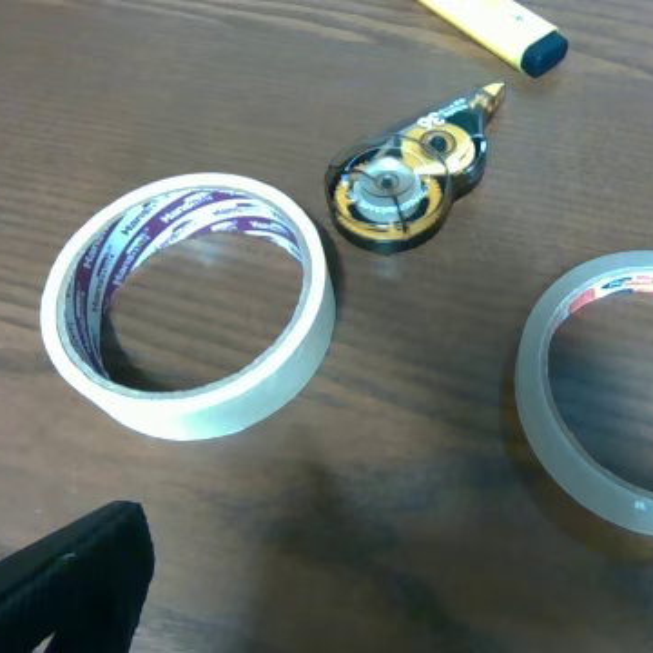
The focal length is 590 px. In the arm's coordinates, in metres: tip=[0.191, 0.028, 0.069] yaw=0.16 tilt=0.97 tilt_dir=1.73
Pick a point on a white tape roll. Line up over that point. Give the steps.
White tape roll: pixel (207, 202)
Going straight down, the gripper lands at: (413, 587)
Gap right in the picture: about -0.075 m
Gap up in the picture: about 0.127 m
Picture right, in the arm's axes = (cos(yaw), sin(yaw)) = (cos(0.16), sin(0.16)) = (0.987, 0.159)
Picture up, in the arm's axes = (-sin(yaw), cos(yaw)) = (-0.159, 0.987)
Move = gap right * picture right + gap up * picture up = -0.075 * (0.987, 0.159) + 0.127 * (-0.159, 0.987) = (-0.094, 0.113) m
Goal = tip + move = (0.191, 0.028) + (-0.094, 0.113) = (0.097, 0.141) m
Length of the move = sqrt((-0.094)^2 + 0.113^2) = 0.147 m
Already lined up (within 0.02 m)? 0.147 >= 0.02, so no
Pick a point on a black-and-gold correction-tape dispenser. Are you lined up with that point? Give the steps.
Black-and-gold correction-tape dispenser: pixel (398, 178)
Going straight down, the gripper lands at: (413, 587)
Gap right in the picture: about -0.007 m
Gap up in the picture: about 0.140 m
Picture right, in the arm's axes = (cos(yaw), sin(yaw)) = (cos(0.16), sin(0.16)) = (0.987, 0.159)
Picture up, in the arm's axes = (-sin(yaw), cos(yaw)) = (-0.159, 0.987)
Move = gap right * picture right + gap up * picture up = -0.007 * (0.987, 0.159) + 0.140 * (-0.159, 0.987) = (-0.029, 0.137) m
Goal = tip + move = (0.191, 0.028) + (-0.029, 0.137) = (0.162, 0.165) m
Length of the move = sqrt((-0.029)^2 + 0.137^2) = 0.140 m
Lined up (within 0.02 m)? 0.140 >= 0.02, so no
